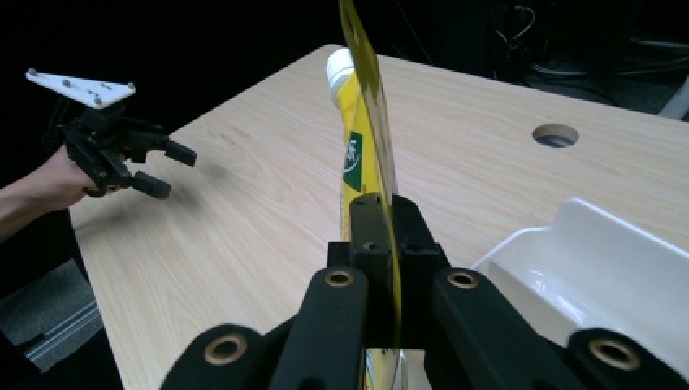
> need distance the tray at (602,268) to the point at (403,122)
No need to be exact. Reply in plain English.
The actual distance between the tray at (602,268) and the point at (403,122) is close to 32 cm.
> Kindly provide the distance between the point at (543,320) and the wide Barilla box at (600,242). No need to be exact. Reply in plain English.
I can't tell, because I don't see any wide Barilla box.
